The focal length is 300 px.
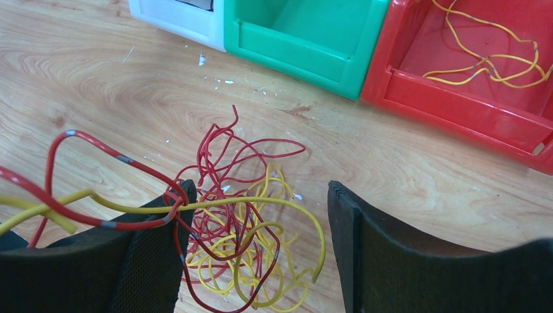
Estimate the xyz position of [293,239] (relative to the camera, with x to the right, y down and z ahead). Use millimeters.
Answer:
(12, 61, 222)

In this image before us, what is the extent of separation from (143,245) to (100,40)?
1.124 feet

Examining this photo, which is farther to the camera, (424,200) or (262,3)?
(262,3)

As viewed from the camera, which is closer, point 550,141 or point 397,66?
point 550,141

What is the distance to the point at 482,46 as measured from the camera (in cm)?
22.3

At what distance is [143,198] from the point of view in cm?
26.6

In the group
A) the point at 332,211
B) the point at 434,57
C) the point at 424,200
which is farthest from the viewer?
the point at 434,57

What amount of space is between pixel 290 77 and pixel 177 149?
0.12 meters

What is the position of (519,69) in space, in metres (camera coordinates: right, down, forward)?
(0.172, -0.061, 0.212)

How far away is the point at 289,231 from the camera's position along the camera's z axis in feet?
0.74

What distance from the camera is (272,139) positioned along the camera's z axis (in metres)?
0.25

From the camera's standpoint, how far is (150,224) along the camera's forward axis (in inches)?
3.66

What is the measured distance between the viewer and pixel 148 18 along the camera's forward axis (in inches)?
11.20

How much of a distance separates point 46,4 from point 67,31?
73mm

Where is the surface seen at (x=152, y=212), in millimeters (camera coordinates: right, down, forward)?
(-41, 19, 101)

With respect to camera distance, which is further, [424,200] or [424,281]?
[424,200]

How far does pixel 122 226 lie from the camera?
88 millimetres

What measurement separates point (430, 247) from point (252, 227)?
162mm

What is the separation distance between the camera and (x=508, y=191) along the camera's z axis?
0.643ft

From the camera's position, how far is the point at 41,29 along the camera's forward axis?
37.7 centimetres

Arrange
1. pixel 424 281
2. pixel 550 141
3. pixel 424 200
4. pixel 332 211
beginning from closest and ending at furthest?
1. pixel 424 281
2. pixel 332 211
3. pixel 550 141
4. pixel 424 200

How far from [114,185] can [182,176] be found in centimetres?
7.2

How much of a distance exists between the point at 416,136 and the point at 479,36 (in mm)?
92
